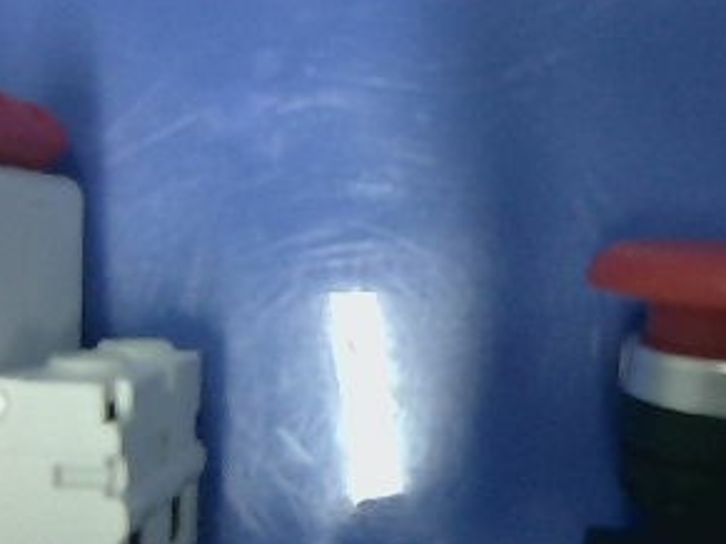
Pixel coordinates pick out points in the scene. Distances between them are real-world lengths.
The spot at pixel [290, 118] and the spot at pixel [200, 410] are 0.041 metres apart.
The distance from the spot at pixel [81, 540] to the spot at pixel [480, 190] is 0.067 metres.
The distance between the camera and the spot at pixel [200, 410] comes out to 0.159 metres.
